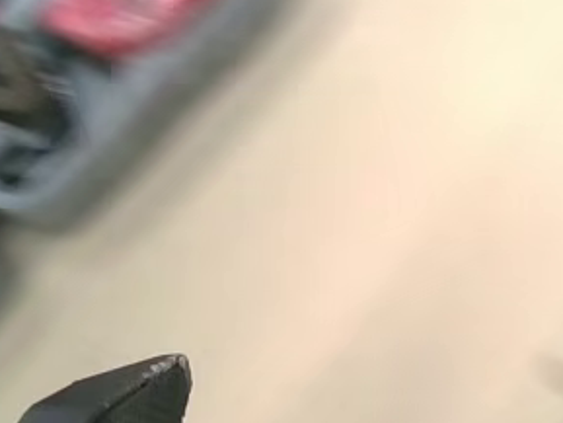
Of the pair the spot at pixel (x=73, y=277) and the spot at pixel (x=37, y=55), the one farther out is the spot at pixel (x=37, y=55).
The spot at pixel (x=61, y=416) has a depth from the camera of 7.3 cm.
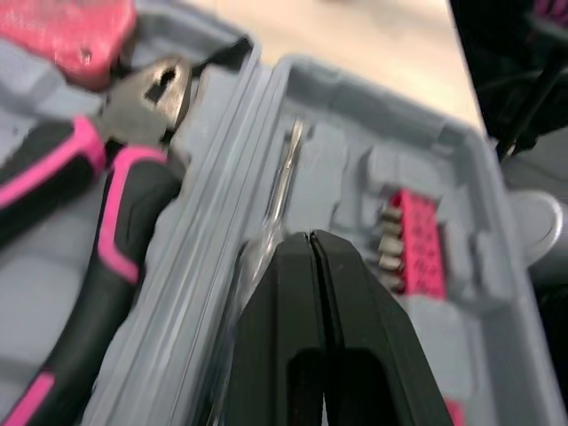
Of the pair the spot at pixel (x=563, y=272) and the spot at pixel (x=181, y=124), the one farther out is the spot at pixel (x=563, y=272).
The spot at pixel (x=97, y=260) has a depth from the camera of 9.4 cm.
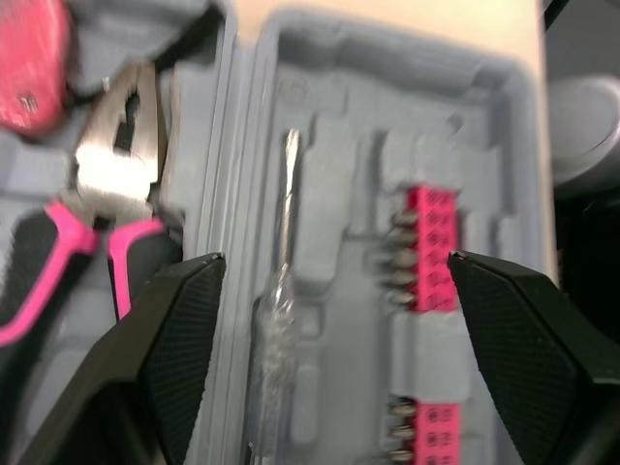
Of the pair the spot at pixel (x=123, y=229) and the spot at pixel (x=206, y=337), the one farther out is the spot at pixel (x=123, y=229).
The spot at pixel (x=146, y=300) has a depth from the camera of 7.0 cm.
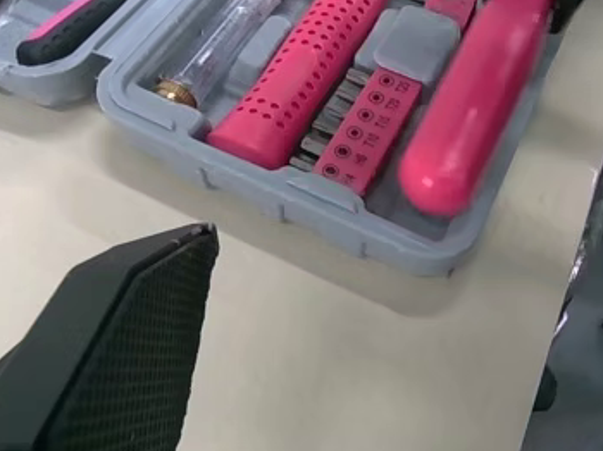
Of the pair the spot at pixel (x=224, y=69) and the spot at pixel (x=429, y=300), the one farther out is the spot at pixel (x=224, y=69).
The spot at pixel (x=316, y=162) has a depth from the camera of 20.3 cm.
